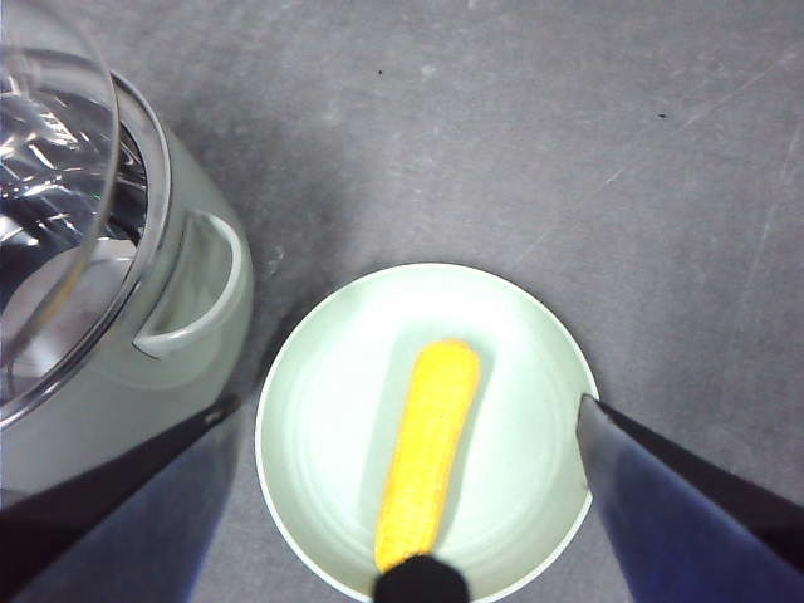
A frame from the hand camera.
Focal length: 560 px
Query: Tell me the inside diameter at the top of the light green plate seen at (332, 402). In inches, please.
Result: 7.4
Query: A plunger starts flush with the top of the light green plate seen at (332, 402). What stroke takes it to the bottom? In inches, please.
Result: 0.9
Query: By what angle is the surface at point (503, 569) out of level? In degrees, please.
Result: 48
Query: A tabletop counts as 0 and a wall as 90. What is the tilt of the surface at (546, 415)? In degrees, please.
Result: 10
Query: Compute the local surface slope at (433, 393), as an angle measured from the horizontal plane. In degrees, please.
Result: 3
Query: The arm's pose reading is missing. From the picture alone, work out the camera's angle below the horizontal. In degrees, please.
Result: 66
